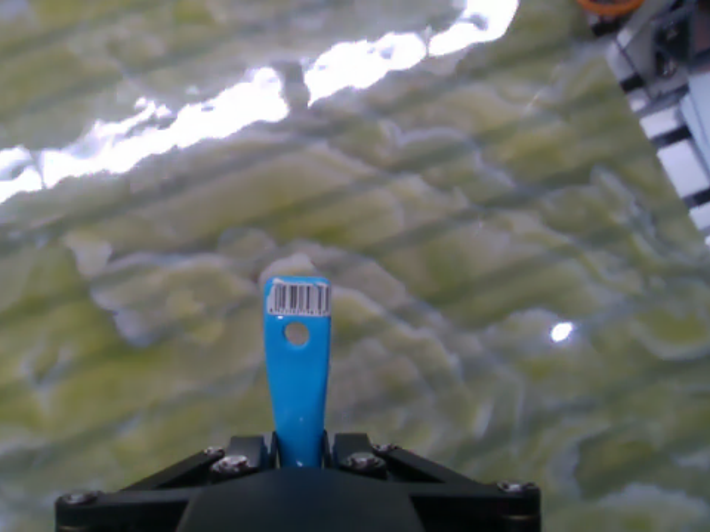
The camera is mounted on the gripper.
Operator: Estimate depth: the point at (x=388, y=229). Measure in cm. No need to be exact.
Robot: ~38 centimeters
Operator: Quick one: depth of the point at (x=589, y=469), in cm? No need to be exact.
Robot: ~36 centimeters
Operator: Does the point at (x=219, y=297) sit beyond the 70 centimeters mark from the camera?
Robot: no
